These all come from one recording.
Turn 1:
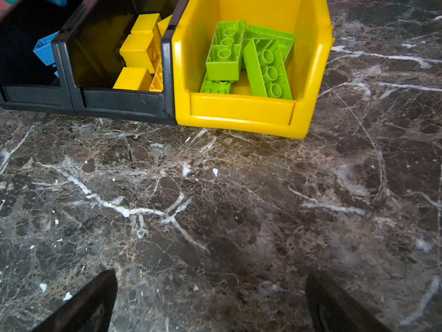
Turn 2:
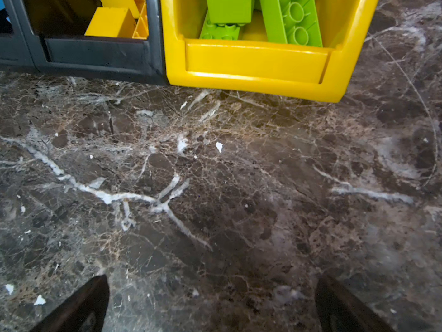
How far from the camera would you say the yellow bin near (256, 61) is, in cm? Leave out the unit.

13.8

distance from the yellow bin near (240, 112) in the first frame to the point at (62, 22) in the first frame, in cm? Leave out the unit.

32.4

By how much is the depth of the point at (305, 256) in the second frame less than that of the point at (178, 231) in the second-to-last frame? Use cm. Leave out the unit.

3.5

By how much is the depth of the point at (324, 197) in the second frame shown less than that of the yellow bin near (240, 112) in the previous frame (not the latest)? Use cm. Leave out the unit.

2.7

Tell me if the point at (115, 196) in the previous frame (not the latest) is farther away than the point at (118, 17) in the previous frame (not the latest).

no

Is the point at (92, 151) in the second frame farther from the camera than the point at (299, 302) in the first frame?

yes

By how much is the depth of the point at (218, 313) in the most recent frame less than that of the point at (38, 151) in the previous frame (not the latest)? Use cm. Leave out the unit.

9.9

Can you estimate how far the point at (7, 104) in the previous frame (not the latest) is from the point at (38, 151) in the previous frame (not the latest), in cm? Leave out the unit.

6.4

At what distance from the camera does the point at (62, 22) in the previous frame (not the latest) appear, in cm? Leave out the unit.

28.2

